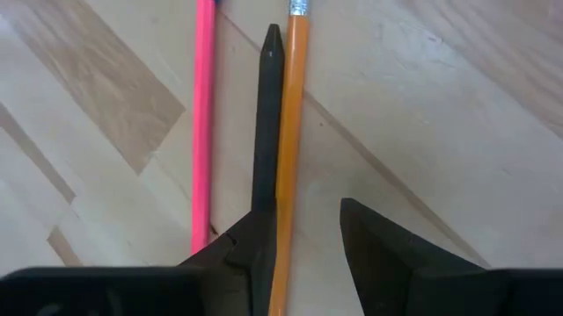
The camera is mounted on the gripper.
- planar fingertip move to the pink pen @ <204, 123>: Left by 0.046 metres and up by 0.026 metres
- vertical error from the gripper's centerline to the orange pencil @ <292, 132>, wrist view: Up by 0.026 metres
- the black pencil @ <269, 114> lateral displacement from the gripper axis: Left by 0.016 metres
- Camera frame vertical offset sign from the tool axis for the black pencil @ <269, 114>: Up
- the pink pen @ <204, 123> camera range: 0.129 metres
